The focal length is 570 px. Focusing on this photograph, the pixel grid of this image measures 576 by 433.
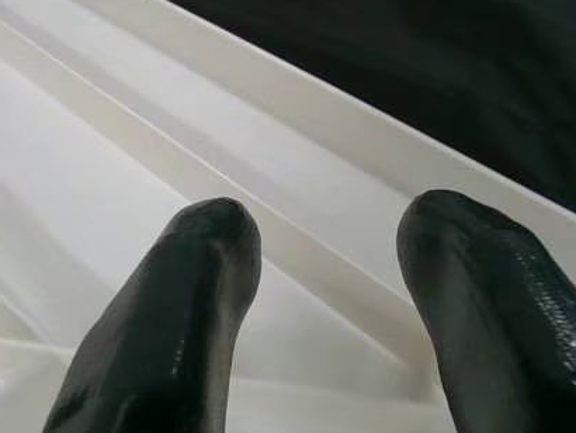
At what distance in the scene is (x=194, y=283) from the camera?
6.9 cm

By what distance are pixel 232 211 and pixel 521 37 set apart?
0.601ft

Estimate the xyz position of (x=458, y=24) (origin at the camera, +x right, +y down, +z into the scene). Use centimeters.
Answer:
(7.0, -7.9, 23.1)

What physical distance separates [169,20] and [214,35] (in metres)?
0.024

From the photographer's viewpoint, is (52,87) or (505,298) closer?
(505,298)

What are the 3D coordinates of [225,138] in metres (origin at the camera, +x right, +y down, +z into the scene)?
(-0.022, -0.027, 0.196)

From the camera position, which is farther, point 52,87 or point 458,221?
point 52,87

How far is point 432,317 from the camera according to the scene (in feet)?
0.289

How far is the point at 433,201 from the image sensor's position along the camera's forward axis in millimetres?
91

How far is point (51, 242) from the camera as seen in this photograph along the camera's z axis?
17.8cm

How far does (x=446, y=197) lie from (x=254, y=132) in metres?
0.116

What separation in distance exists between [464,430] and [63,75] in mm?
189

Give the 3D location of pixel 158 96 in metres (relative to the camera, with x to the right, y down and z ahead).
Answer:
(-0.049, -0.045, 0.209)

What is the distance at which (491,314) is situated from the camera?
68mm

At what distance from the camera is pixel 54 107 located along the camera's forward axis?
0.702ft

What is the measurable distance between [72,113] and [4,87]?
0.038 m

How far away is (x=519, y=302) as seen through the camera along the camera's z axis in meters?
0.066

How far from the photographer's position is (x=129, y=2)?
0.739 feet

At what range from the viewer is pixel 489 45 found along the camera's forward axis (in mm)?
222
